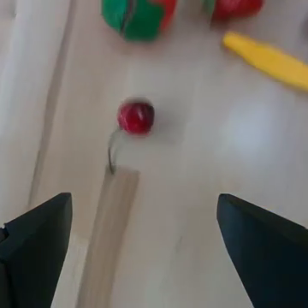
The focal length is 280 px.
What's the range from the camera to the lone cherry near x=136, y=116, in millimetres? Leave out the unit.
162
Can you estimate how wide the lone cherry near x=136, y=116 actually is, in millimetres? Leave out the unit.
22
